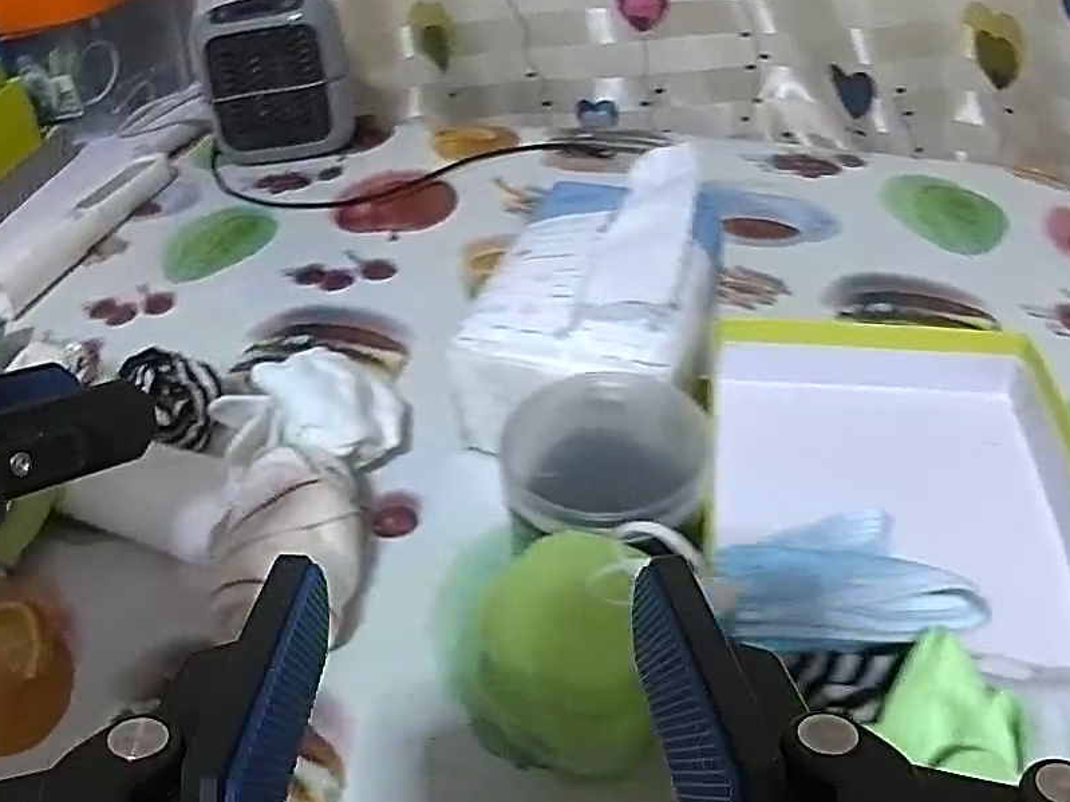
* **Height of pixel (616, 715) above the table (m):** 0.043
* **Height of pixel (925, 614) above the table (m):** 0.053
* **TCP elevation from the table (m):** 0.133
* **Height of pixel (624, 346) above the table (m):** 0.064
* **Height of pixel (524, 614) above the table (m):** 0.060
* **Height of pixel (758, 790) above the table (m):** 0.161
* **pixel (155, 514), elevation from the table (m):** 0.018
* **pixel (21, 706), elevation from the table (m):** 0.000
